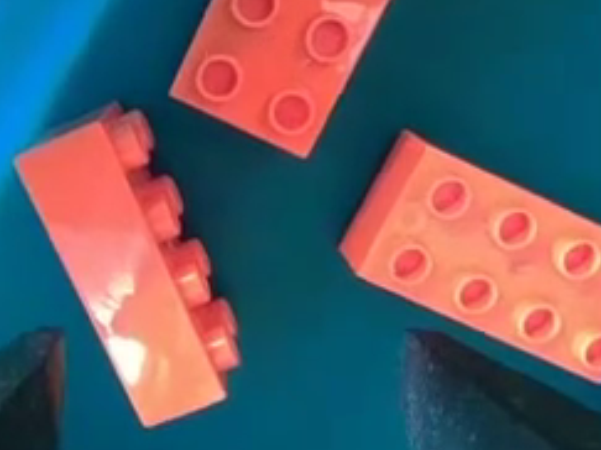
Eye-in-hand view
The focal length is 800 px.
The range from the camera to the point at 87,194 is 6 in.
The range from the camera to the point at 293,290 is 8 in.
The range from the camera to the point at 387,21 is 7 in.
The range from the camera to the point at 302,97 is 6 in.
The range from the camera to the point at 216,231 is 8 in.
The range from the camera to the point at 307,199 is 8 in.
